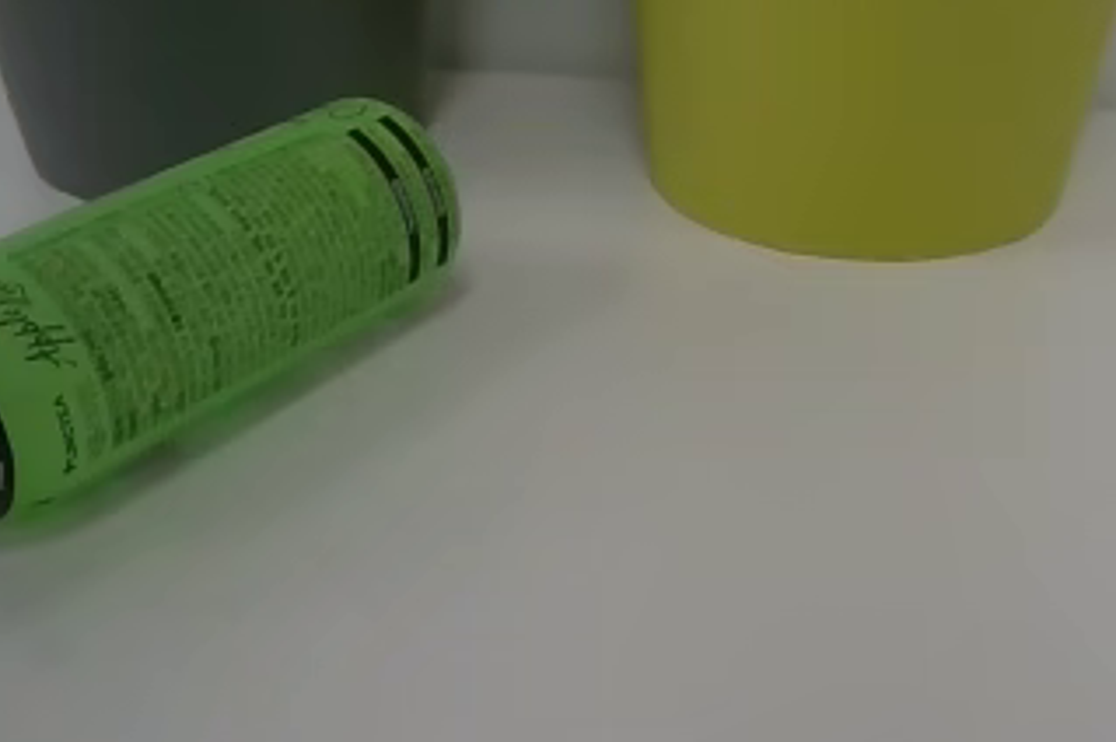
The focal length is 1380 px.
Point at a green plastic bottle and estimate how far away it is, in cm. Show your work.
Position in the image: (36, 369)
Edge pixels: (54, 219), (151, 445)
Size in the image = √((151 − 54)² + (445 − 219)²) = 246 px
True size ≈ 5.9 cm
Distance from the camera = focal length × true size ÷ size in the image = 1380 × 5.9 ÷ 246 = 33.1 cm
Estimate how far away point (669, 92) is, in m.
0.482
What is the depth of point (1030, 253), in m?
0.477
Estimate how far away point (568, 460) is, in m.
0.369
